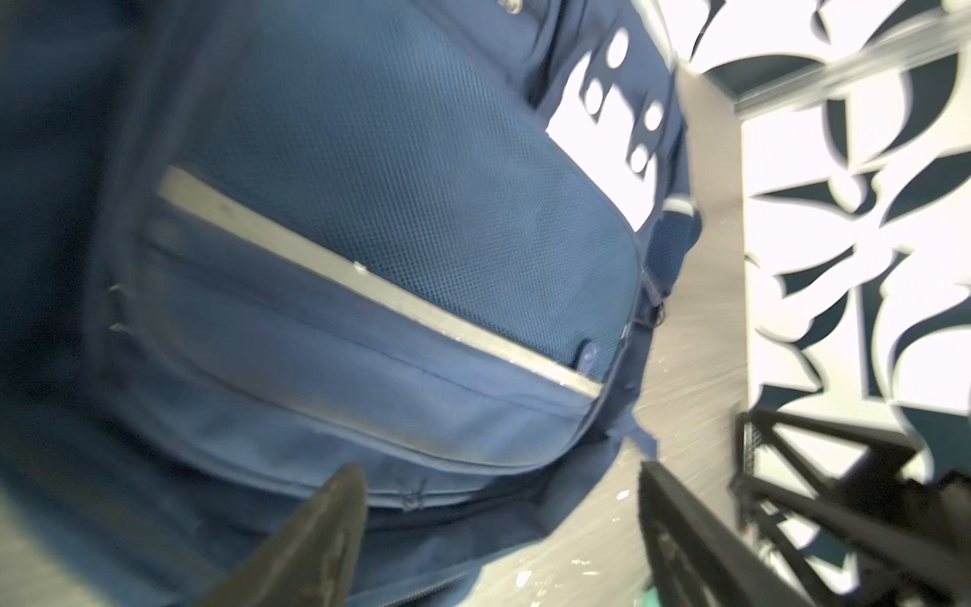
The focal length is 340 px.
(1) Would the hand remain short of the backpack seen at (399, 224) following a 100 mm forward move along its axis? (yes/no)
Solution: No.
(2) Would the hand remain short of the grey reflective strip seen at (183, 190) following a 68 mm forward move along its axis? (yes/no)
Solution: No.
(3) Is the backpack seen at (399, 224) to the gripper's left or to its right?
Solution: Left.
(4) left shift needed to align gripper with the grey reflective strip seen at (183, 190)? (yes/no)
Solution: Yes.
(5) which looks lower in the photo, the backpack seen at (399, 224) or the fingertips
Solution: The fingertips.
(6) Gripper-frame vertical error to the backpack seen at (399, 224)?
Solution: 51 mm up.
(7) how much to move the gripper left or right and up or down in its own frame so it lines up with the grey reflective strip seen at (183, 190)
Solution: 91 mm to the left, 68 mm up.
